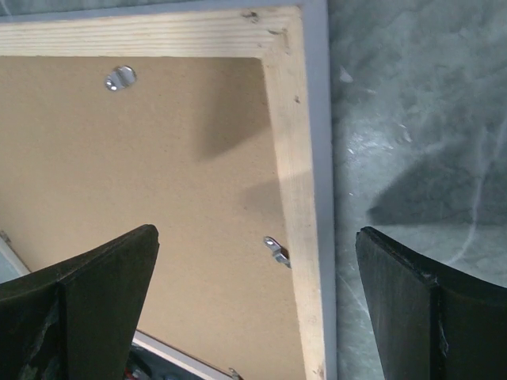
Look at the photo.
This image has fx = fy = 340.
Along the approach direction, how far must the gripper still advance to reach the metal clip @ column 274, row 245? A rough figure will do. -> 1 centimetre.
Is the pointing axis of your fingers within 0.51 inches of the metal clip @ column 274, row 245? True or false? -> False.
